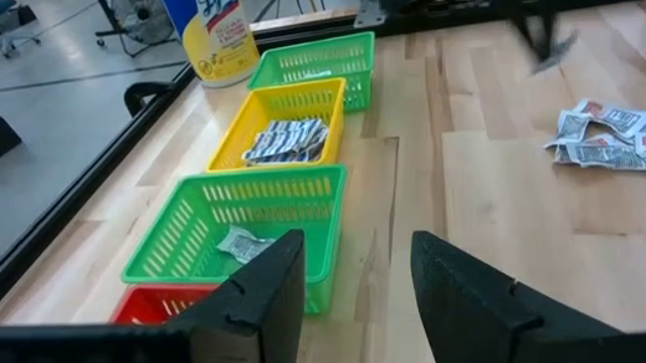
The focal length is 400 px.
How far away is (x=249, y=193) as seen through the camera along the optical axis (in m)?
0.357

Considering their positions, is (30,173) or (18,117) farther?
(18,117)

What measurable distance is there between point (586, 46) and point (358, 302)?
453 millimetres

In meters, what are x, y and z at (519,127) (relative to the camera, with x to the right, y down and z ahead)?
(0.198, -0.054, 0.403)

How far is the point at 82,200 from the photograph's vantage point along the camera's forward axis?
472 mm

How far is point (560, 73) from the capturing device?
46.4cm

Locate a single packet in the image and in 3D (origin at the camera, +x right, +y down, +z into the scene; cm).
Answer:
(247,245), at (-6.5, 5.6, 35.1)

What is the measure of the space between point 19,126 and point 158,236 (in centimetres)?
370.1

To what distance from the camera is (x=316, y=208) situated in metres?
0.351

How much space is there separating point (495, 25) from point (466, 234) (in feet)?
1.418

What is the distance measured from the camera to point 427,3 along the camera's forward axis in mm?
638

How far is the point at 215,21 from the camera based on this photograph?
0.593 metres

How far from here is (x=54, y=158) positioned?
2643 mm

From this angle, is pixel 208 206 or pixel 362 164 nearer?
pixel 208 206

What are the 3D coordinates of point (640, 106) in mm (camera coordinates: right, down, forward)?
(309, -73, 387)

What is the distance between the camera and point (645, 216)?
29.2 cm

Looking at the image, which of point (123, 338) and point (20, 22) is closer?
point (123, 338)

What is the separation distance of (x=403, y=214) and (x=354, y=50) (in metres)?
0.285
